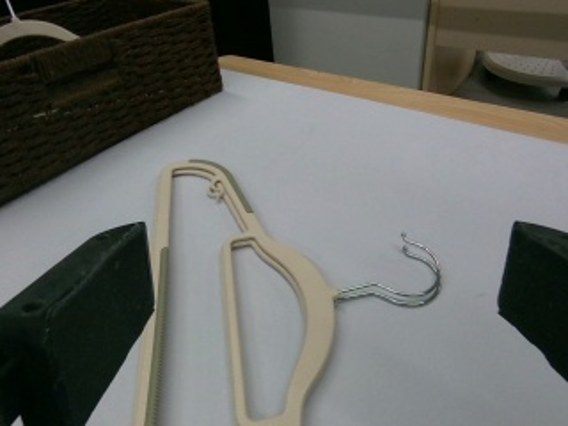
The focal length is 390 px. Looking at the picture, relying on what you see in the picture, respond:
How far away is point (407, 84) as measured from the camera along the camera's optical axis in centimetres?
152.8

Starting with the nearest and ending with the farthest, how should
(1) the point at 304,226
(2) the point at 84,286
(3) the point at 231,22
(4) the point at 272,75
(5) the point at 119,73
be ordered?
(2) the point at 84,286, (1) the point at 304,226, (5) the point at 119,73, (4) the point at 272,75, (3) the point at 231,22

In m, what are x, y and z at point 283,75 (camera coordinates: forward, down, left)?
(0.615, -0.220, 0.001)

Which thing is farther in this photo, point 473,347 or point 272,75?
point 272,75

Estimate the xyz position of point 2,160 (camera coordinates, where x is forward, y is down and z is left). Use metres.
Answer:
(0.383, -0.052, 0.278)

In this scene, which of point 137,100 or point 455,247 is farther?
point 137,100

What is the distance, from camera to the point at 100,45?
416mm

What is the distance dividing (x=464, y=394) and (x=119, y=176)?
0.374 metres

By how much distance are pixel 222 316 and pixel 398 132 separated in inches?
11.01

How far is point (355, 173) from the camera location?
375 millimetres

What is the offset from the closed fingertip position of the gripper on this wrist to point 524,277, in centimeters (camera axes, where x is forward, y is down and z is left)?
(-2.8, 0.8, -4.3)

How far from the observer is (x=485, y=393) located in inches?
8.17

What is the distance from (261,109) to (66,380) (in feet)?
1.548

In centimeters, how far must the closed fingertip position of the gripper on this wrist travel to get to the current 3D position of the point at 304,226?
21.3

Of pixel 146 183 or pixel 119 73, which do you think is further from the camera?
pixel 119 73

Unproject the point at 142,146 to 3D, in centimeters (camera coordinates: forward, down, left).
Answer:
(46.5, -8.0, 16.9)

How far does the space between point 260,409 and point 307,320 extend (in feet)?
0.197

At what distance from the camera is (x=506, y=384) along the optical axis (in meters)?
0.209

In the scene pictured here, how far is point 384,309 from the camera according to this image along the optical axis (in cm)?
25.5

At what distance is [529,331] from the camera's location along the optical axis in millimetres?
84

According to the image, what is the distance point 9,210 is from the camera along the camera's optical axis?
394 millimetres

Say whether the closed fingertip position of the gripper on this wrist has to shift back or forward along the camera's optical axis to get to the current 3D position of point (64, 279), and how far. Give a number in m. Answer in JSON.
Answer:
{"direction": "back", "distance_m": 0.045}

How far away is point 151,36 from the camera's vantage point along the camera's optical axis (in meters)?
0.454

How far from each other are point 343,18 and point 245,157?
1.353 meters

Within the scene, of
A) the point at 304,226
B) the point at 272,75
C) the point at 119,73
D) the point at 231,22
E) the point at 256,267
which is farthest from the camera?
the point at 231,22

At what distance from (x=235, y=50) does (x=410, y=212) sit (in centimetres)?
135.6

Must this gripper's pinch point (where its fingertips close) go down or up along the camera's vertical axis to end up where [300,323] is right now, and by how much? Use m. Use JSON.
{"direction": "down", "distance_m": 0.067}
